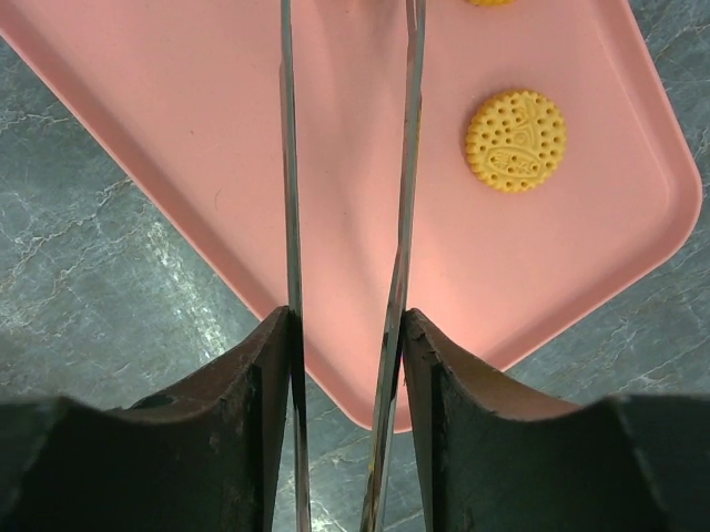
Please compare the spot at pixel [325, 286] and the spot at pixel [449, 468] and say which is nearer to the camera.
The spot at pixel [449, 468].
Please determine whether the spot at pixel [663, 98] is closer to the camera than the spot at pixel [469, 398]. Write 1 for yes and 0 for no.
0
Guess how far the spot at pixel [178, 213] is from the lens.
Approximately 20.2 cm.
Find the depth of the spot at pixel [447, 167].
Approximately 21.4 cm.
